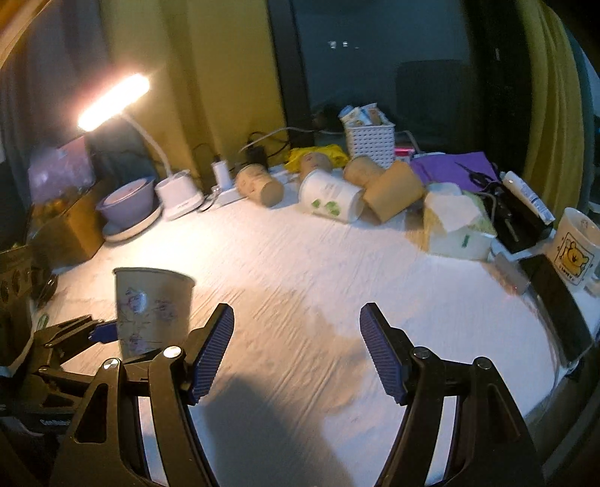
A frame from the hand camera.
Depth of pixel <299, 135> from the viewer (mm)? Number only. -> 528
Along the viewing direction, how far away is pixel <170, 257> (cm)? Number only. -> 34
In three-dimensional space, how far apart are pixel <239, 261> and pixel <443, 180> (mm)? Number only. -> 386
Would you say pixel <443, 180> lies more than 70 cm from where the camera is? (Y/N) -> N.
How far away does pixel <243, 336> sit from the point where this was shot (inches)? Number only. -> 8
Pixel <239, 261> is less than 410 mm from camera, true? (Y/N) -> Y.
